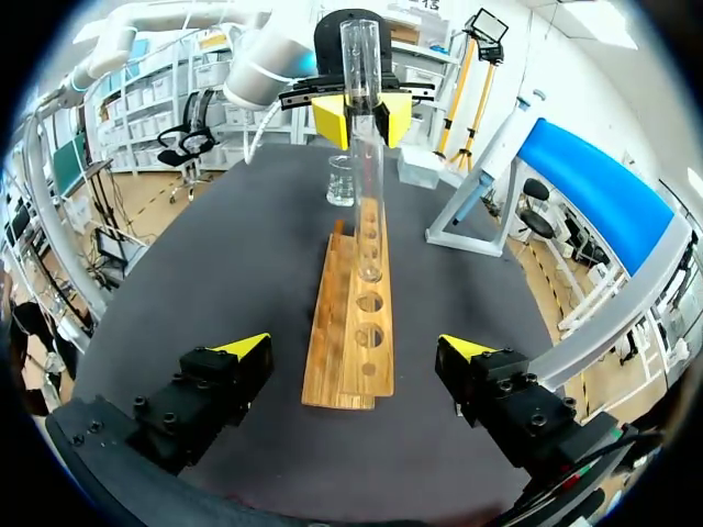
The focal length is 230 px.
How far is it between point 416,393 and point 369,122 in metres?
0.242

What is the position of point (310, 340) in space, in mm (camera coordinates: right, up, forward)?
(-50, -92, 238)

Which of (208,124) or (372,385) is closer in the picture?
(372,385)

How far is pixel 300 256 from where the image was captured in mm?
329

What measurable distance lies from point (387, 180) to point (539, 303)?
169.9 cm

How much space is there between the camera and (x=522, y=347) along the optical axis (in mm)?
253

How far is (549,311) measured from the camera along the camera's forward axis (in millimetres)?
1330

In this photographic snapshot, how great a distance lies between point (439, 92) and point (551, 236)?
137.9cm

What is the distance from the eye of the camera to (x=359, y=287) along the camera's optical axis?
0.194m

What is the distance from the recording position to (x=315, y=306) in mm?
255

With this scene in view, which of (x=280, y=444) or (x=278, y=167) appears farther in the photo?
(x=278, y=167)

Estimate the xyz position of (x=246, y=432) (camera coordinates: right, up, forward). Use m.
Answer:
(-0.102, -0.164, 0.152)

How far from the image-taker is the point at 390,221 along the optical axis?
1.399 ft

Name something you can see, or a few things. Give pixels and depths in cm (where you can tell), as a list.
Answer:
- tube [363,122]: 10.8 cm
- small clear beaker [342,178]
- rack [342,362]

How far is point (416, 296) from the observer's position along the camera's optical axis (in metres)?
0.303

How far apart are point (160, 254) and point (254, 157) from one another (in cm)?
41.0

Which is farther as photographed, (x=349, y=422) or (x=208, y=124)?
(x=208, y=124)

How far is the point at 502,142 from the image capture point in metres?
0.216
